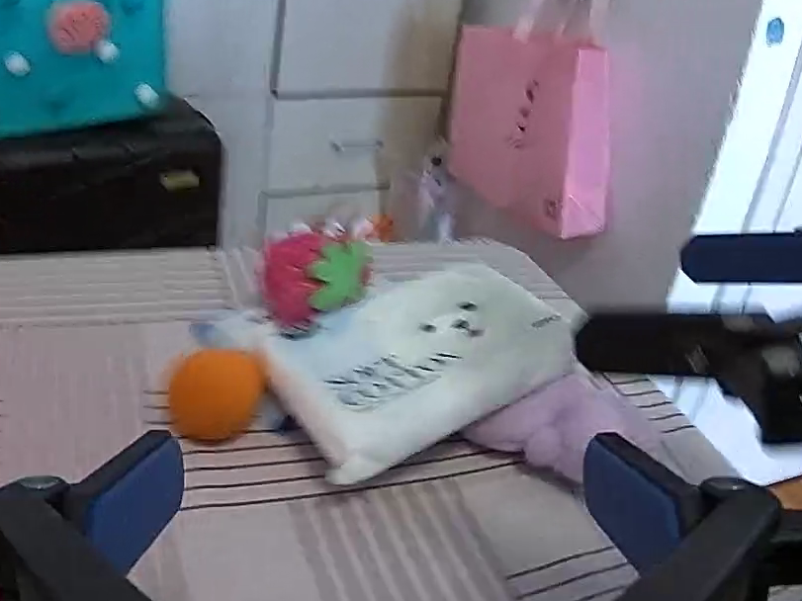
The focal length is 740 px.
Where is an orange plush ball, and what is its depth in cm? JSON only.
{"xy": [216, 395], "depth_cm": 30.3}
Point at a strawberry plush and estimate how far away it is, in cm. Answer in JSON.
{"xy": [310, 275], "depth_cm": 37.1}
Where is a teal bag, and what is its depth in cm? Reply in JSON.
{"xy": [57, 42], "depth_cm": 82.7}
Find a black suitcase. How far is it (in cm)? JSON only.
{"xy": [97, 186], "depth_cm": 91.3}
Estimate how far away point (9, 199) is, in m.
0.86
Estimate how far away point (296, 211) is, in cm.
135.4
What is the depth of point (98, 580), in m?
0.07
